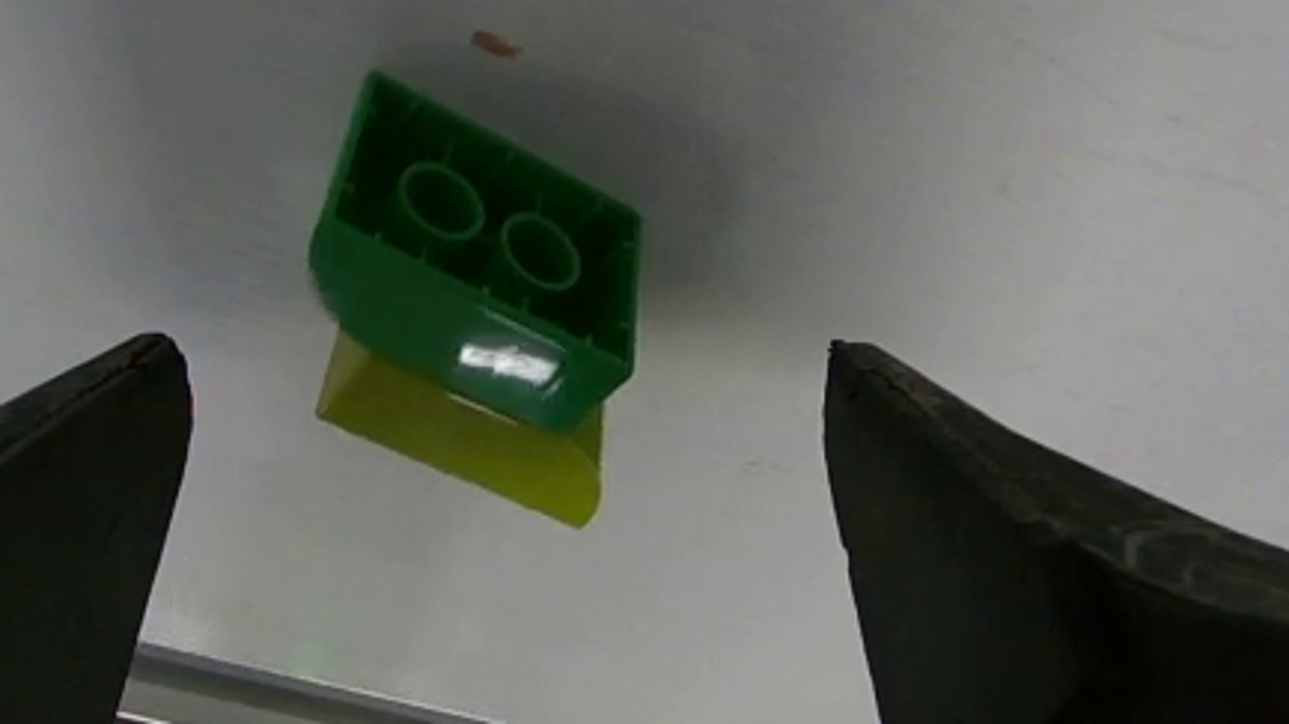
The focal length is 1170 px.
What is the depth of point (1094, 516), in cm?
8.8
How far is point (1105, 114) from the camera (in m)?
0.16
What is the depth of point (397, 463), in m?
0.23
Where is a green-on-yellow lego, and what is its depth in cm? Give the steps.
Position in the image: (543, 469)
Endpoints: (324, 392), (599, 469)
Size in pixels = √((599 − 324)² + (469 − 392)²) = 286 px
Actual size ≈ 4.3 cm
Depth = focal length × actual size / size in pixels = 1170 × 4.3 / 286 = 17.6 cm
